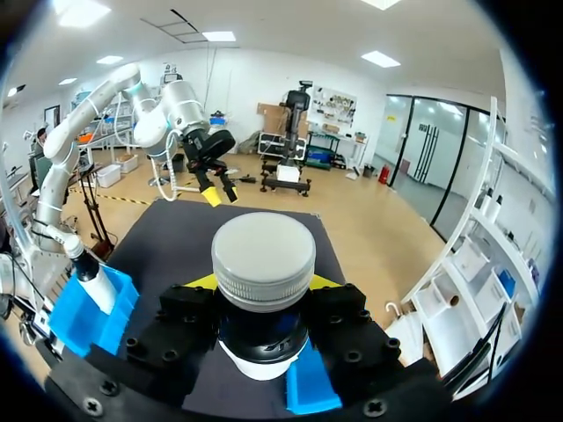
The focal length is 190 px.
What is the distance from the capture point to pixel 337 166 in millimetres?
4014

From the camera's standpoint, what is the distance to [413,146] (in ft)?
9.53

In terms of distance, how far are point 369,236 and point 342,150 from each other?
283.8cm

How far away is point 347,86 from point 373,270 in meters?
4.01

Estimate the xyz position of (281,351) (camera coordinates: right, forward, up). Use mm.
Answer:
(5, 80, -81)

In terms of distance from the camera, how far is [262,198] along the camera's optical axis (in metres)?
2.39

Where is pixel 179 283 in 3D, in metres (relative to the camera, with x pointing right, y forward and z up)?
(-0.222, 0.384, -0.188)

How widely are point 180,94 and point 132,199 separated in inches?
80.91

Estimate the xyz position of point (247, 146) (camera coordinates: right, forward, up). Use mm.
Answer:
(-515, 3853, 1286)

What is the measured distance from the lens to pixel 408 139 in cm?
302.0

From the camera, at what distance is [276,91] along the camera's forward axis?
138.42 inches

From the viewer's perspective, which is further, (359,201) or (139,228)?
(359,201)

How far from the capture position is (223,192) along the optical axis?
2.32 m

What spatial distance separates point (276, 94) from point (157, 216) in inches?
153.60

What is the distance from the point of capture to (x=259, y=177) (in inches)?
114.74

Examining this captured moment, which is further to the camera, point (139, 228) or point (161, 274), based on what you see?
point (139, 228)

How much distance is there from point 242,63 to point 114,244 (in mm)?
4013

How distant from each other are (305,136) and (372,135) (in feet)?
6.85

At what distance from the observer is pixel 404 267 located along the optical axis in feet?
5.14

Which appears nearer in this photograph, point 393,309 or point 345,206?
point 393,309

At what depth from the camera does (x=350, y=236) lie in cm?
197.8

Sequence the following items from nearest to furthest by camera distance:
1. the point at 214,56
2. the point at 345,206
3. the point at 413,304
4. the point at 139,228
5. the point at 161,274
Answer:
the point at 161,274 → the point at 139,228 → the point at 413,304 → the point at 345,206 → the point at 214,56

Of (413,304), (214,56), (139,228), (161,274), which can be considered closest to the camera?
(161,274)
